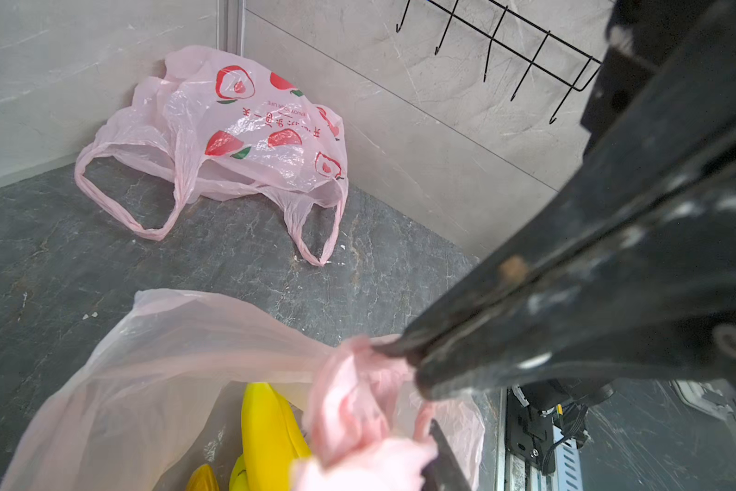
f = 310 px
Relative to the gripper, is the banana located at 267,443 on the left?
Yes
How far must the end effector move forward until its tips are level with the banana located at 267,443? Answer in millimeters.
Approx. 92 millimeters
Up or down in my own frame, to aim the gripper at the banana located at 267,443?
Down
